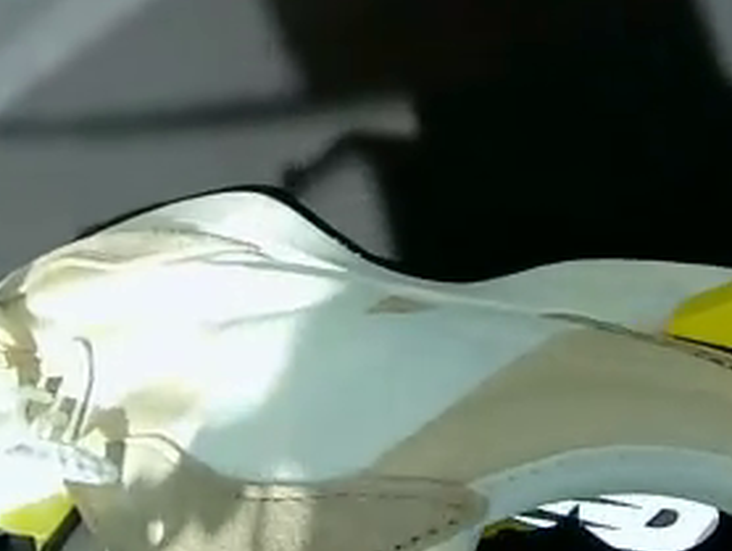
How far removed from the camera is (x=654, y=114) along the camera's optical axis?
12.3 centimetres

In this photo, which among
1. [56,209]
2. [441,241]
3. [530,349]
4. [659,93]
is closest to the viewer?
[530,349]

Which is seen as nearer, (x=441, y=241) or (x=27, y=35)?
(x=441, y=241)

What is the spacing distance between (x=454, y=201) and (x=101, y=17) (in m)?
0.142

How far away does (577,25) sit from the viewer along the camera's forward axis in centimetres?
12.5

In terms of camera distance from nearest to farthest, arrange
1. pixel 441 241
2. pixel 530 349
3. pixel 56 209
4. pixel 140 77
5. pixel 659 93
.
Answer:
pixel 530 349, pixel 659 93, pixel 441 241, pixel 140 77, pixel 56 209

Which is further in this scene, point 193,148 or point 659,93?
point 193,148

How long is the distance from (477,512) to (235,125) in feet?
0.449

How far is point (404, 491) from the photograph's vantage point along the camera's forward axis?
0.064 m

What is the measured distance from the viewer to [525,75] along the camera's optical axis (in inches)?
5.22

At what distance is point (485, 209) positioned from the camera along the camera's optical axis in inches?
5.68

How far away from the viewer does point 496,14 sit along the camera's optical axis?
13.1cm

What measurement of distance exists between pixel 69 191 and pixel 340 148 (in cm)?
11.5

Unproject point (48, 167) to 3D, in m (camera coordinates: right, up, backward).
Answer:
(-0.126, 0.045, -0.196)

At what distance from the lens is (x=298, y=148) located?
158mm

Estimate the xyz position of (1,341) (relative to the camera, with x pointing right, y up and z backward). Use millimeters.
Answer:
(-93, -17, -120)

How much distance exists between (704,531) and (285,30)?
0.170 meters

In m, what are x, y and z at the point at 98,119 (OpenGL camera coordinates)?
(-0.096, 0.058, -0.182)

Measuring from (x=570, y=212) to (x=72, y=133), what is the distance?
0.176 meters

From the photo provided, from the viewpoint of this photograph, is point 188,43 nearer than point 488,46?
No

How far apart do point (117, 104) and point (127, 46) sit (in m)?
0.021

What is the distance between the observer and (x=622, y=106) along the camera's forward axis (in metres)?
0.126

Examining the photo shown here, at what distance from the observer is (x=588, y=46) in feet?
0.410
